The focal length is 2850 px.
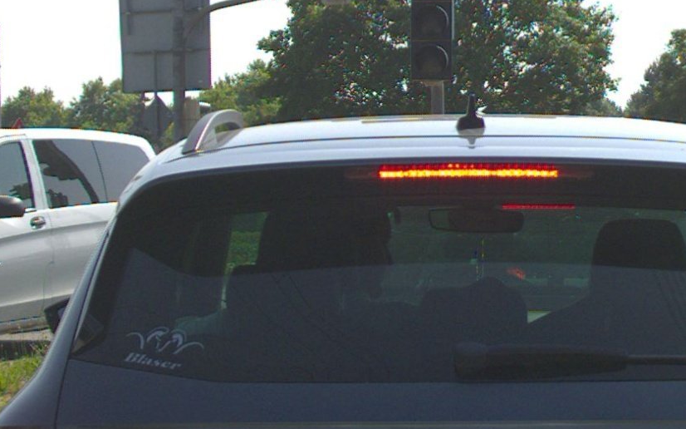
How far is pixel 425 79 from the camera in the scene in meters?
68.0

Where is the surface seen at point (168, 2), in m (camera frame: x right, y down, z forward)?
(-3.27, -3.94, 53.60)

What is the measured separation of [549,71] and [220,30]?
17.5 metres

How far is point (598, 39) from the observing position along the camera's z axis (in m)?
68.0

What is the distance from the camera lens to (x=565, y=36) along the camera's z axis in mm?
67814

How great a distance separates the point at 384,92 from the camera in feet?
222

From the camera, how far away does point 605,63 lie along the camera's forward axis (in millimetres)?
67898

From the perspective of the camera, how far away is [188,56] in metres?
53.3

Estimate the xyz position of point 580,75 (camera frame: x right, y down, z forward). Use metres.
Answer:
(5.68, -3.32, 67.87)

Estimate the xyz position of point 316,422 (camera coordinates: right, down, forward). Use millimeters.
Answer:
(-40, 318, 4401)

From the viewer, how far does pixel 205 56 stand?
5262 centimetres

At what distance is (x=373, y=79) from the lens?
7273 centimetres

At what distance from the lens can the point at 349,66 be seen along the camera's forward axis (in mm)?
70143

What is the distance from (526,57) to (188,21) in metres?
20.7

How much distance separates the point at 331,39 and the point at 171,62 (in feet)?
51.0

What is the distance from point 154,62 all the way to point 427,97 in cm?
1477

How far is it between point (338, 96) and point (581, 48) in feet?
19.6

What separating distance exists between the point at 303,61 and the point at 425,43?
152 inches
